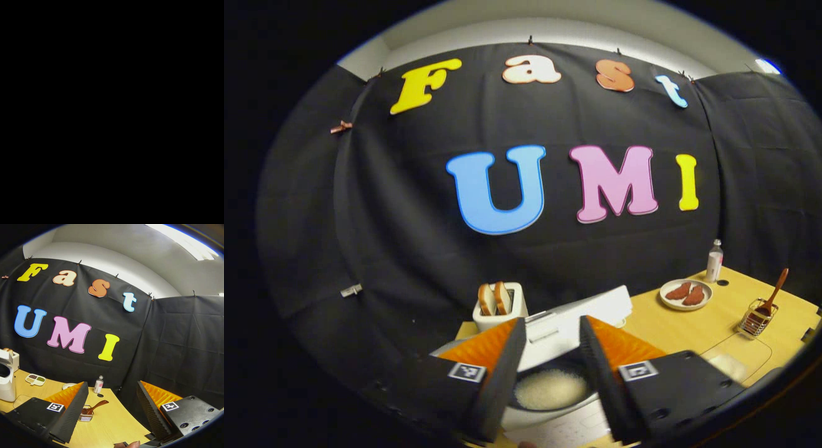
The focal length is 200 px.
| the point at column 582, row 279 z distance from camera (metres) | 0.69 |
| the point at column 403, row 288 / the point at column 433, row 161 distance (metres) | 0.53 |
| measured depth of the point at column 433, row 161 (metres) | 0.60 |
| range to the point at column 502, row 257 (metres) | 0.67 |
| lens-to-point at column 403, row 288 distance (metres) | 0.63 |
